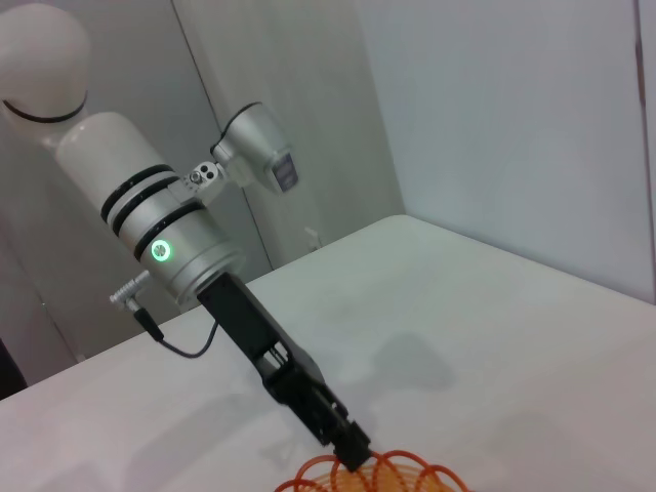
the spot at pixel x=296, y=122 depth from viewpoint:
132 centimetres
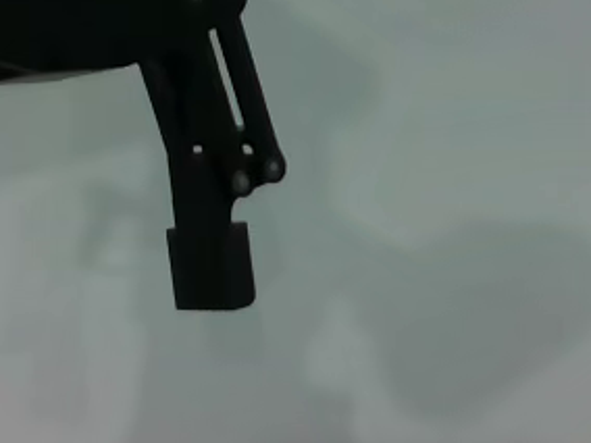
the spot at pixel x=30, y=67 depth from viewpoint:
20 centimetres
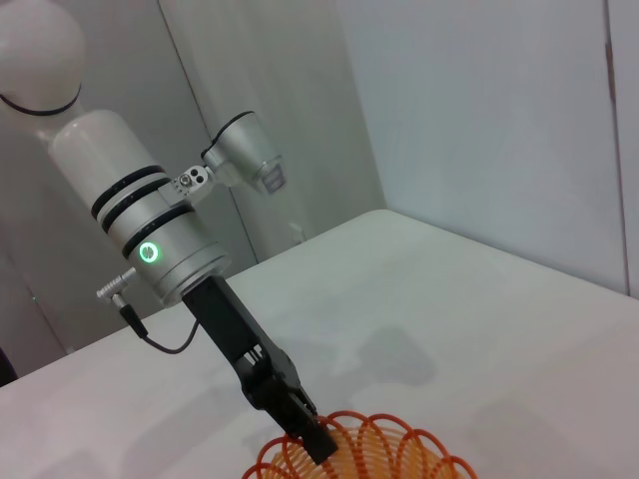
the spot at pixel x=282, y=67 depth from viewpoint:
122 centimetres
